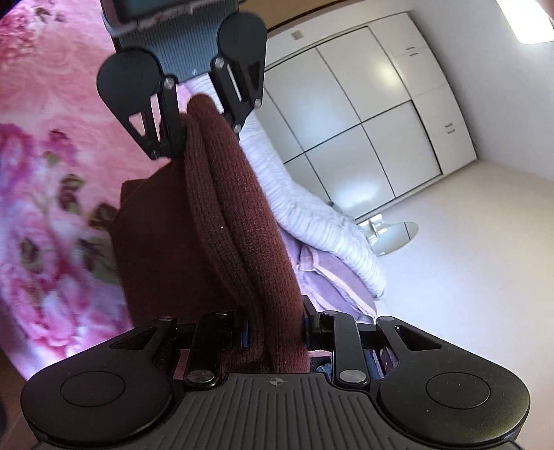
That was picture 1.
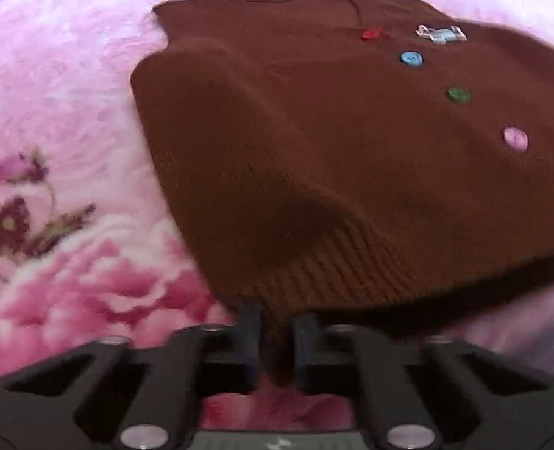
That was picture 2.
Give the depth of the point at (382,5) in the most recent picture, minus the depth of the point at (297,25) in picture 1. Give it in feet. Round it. -4 ft
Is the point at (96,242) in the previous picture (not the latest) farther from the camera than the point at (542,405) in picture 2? Yes
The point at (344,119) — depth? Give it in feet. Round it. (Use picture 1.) About 7 ft
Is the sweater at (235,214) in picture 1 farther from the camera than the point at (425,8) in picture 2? No
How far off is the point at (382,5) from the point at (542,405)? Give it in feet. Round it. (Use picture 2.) About 2 ft
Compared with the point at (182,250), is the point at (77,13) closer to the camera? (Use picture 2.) No
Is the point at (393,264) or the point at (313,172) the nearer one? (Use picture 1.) The point at (393,264)
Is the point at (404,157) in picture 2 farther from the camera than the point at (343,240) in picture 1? No
